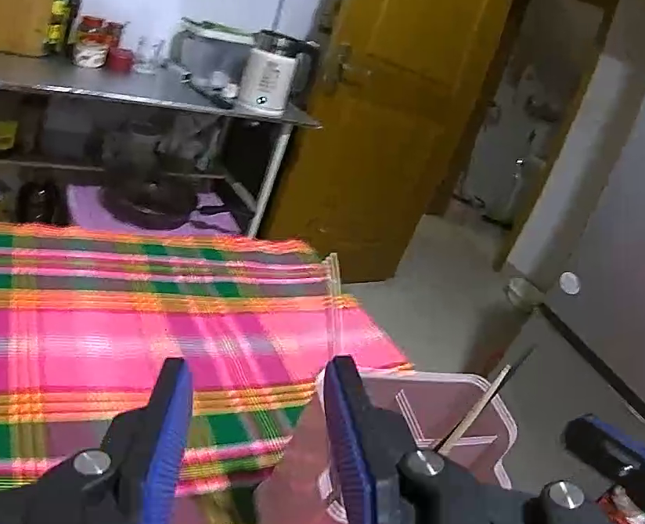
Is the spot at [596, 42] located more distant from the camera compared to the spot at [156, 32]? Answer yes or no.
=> Yes.
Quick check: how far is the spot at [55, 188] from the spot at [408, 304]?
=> In the real scene, the spot at [55, 188] and the spot at [408, 304] are separated by 5.2 feet, point to point.
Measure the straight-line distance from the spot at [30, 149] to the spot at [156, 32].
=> The distance separating the spot at [30, 149] and the spot at [156, 32] is roughly 1.9 feet.
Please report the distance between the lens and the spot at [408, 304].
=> From the lens, the spot at [408, 304] is about 7.3 feet away.
